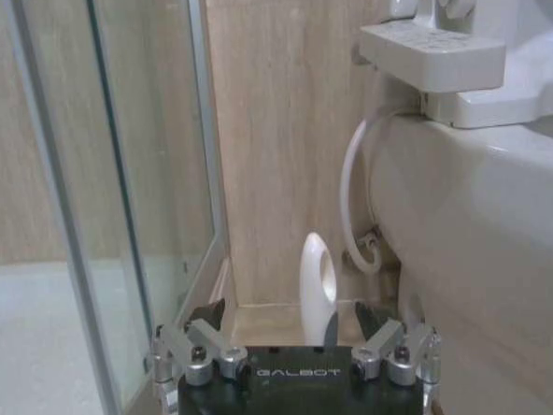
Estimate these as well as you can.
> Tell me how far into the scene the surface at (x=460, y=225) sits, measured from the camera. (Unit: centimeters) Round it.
36 cm
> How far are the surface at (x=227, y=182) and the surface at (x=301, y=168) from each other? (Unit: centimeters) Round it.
17 cm
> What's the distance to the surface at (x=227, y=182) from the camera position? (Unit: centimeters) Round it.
69 cm
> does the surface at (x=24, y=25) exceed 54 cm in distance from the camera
no
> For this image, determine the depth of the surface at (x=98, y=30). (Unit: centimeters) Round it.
37 cm
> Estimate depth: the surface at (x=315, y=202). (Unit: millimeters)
727 mm
